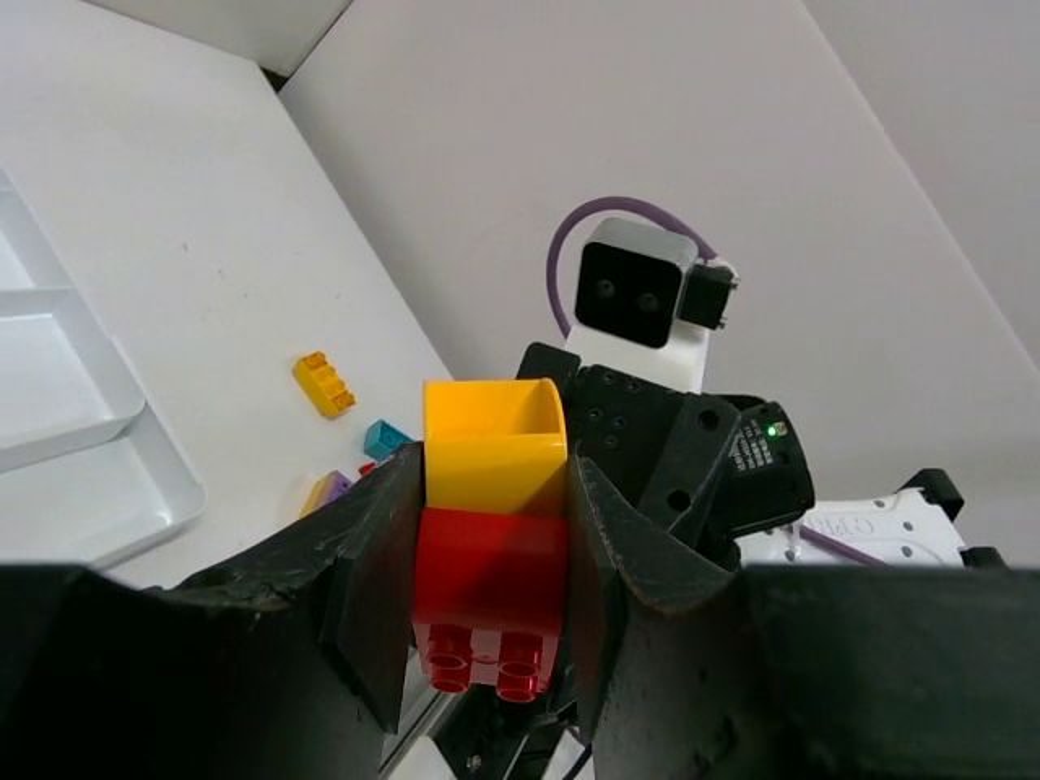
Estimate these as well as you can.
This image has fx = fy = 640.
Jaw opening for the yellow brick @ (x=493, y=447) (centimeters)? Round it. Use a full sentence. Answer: A grasp on the yellow brick @ (x=493, y=447) requires a jaw opening of about 3 centimeters.
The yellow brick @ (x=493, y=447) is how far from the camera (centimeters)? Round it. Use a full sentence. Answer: From where the picture was taken, the yellow brick @ (x=493, y=447) is about 14 centimeters away.
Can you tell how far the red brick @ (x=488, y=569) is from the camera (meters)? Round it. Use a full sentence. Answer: Looking through the camera, the red brick @ (x=488, y=569) is about 0.13 meters away.
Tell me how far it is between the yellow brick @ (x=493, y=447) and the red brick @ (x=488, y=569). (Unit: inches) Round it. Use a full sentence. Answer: The 3D distance between the yellow brick @ (x=493, y=447) and the red brick @ (x=488, y=569) comes to 1 inch.
